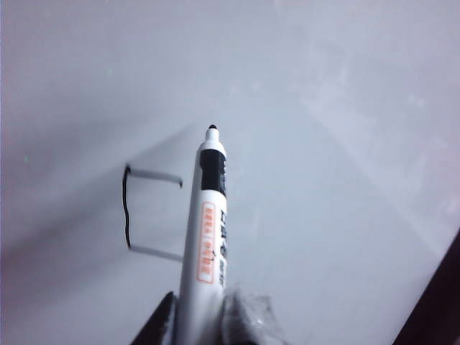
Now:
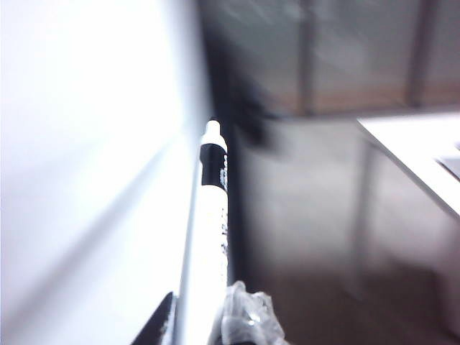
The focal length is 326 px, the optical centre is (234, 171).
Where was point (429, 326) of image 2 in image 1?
out of view
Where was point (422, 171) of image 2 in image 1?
out of view
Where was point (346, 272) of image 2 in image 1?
out of view
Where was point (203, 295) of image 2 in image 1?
moved
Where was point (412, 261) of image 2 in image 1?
out of view
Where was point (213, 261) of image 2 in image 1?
moved
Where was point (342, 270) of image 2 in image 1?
out of view
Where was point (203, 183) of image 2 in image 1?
moved
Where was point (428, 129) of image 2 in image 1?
out of view
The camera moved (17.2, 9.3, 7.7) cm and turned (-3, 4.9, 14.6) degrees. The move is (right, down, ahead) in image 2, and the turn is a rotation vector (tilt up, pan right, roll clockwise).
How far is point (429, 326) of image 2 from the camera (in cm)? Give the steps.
In image 1: out of view, so can't triangulate
Estimated depth ~ 120.7 cm
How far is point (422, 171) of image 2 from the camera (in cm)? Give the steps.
In image 1: out of view, so can't triangulate
Estimated depth ~ 81.1 cm
